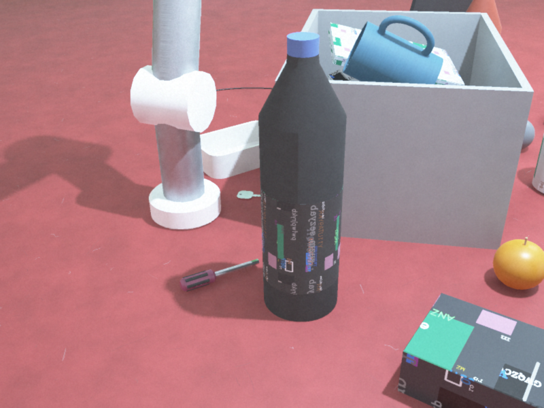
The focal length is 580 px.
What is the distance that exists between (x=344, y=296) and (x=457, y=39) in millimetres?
568

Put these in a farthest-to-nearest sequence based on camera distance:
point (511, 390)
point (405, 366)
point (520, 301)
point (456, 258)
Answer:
1. point (456, 258)
2. point (520, 301)
3. point (405, 366)
4. point (511, 390)

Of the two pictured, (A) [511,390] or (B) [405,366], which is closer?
(A) [511,390]

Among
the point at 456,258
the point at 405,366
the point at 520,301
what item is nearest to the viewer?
the point at 405,366

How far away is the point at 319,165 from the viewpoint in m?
0.566

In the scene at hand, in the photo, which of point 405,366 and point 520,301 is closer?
point 405,366

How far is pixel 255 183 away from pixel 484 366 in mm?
509

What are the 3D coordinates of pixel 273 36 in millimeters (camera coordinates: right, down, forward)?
(5, -500, 1742)

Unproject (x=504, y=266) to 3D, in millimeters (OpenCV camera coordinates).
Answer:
(273, 74, 687)

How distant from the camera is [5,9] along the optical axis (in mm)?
2135

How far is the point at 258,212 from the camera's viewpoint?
87.1 cm

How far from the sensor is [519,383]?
510mm

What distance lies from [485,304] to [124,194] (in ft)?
1.823

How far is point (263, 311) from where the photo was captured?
67.9 cm

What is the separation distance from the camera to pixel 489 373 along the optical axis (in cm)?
52.1

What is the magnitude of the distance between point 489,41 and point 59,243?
708 mm

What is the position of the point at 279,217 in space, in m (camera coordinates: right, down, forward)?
(0.008, 0.014, 0.600)

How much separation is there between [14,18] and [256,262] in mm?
1690

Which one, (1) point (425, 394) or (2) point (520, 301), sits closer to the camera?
(1) point (425, 394)

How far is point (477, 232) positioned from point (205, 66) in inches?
36.86

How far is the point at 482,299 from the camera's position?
0.692m

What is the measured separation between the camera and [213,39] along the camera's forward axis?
1.720 meters

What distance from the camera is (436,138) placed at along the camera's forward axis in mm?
715
